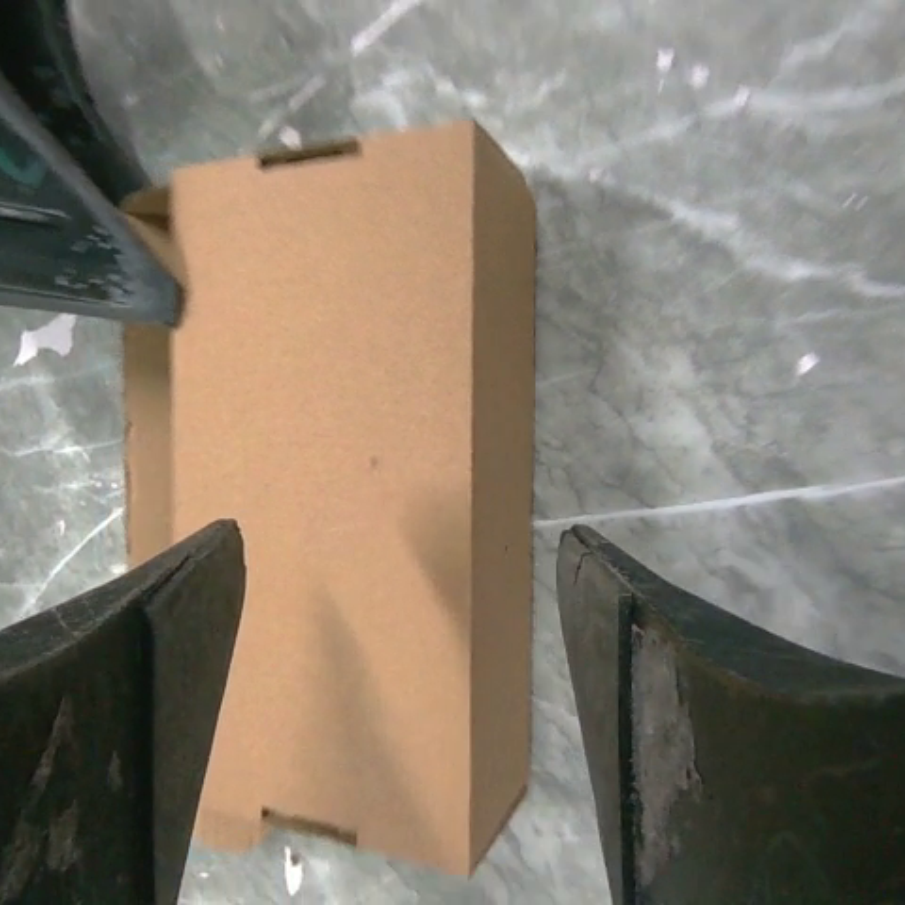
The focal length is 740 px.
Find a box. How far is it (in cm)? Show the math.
Location: (336, 400)
Edges: (328, 146), (338, 836)
Size in the image = sqrt((338 - 328)**2 + (836 - 146)**2) = 690 px
True size ~ 17.5 cm
Distance from the camera = focal length * true size / size in the image = 740 * 17.5 / 690 = 18.8 cm
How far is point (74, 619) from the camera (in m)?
0.10
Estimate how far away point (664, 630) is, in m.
0.09
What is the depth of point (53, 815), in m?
0.07
